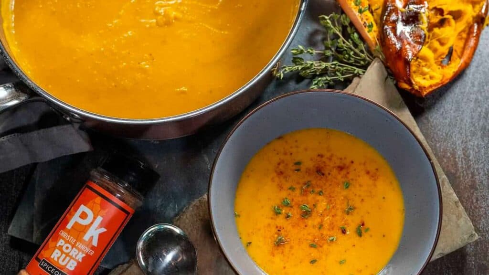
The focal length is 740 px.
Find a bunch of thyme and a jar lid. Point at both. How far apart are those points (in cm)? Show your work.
Bunch of thyme: pixel (333, 56), depth ≈ 61.2 cm
Jar lid: pixel (131, 172), depth ≈ 57.8 cm
Offset across the image ≈ 18.7 cm
Depth offset = 61.2 − 57.8 = 3.4 cm
Distance = √(offset across the image² + depth offset²) = √(18.7² + 3.4²) = 19.0 cm
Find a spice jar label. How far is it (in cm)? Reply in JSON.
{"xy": [82, 234], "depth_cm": 56.7}
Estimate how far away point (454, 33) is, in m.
0.60
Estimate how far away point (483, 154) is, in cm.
61.6
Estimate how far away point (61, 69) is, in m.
0.58
